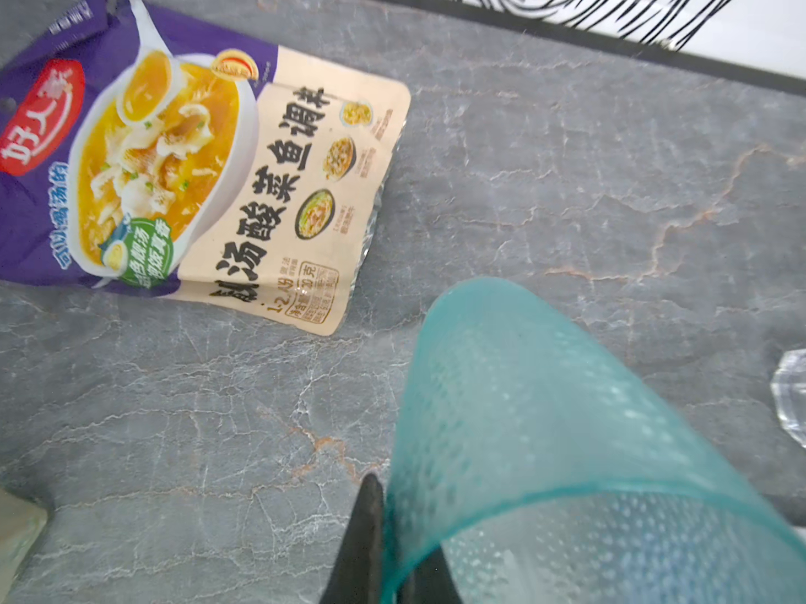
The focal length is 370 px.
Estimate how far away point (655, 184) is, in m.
0.267
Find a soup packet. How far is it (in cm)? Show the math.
Position in the image: (169, 157)
Edge pixels: (101, 288), (188, 16)
Apparent size = √((188 - 101)² + (288 - 16)²) = 286 px
Actual size ≈ 16.6 cm
Depth = focal length × actual size / apparent size = 370 × 16.6 / 286 = 21.5 cm
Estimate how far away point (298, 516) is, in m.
0.191
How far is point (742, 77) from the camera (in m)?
0.310
